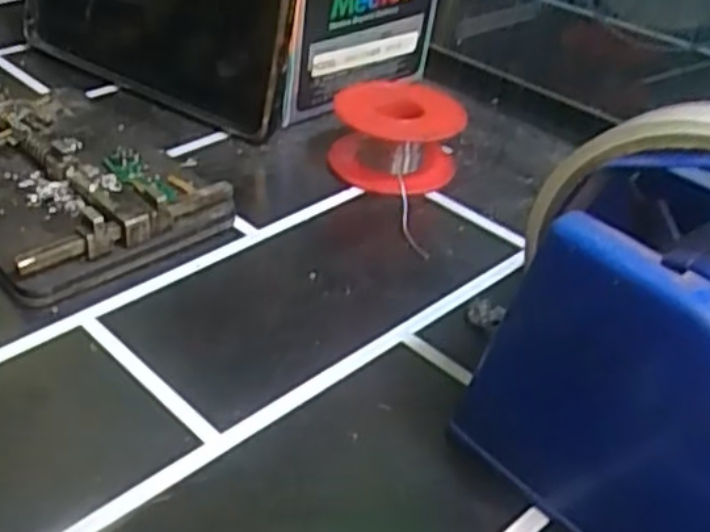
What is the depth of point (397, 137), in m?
0.337
